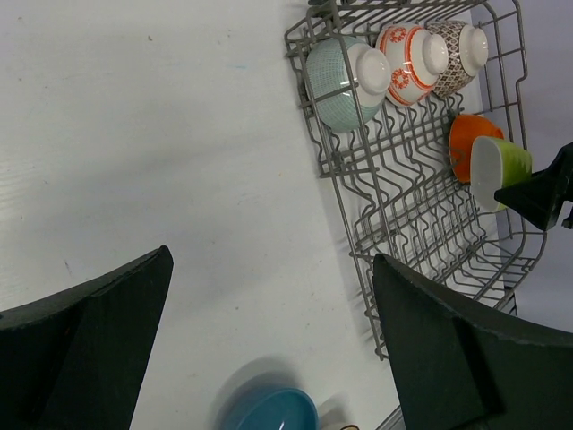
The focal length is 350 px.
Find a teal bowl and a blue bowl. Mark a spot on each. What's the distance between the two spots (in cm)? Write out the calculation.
Teal bowl: at (325, 62), depth ≈ 38.2 cm
Blue bowl: at (269, 408), depth ≈ 38.8 cm
Gap across the image ≈ 38.7 cm
Depth gap = 38.8 - 38.2 = 0.6 cm
Straight-line distance = √(gap across the image² + depth gap²) = √(38.7² + 0.6²) = 38.7 cm
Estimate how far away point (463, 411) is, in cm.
7.4
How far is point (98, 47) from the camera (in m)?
0.283
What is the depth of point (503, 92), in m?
0.609
